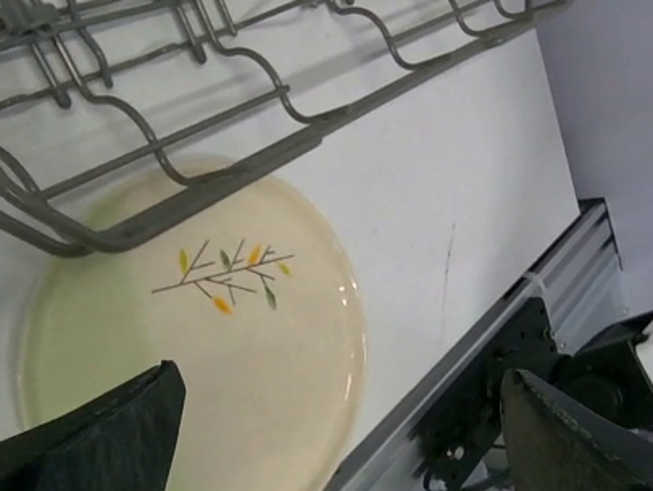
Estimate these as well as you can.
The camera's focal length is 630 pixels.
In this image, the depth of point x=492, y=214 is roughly 21 inches.
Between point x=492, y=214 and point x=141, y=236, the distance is 15 inches.
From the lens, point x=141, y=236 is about 9 inches away.
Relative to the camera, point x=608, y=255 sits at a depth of 28 inches.
